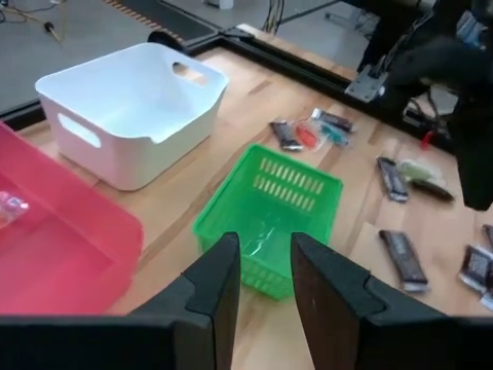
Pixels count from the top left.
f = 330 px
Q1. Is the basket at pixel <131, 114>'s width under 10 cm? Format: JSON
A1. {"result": false}

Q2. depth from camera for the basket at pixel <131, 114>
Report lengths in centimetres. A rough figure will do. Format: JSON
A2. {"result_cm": 46}

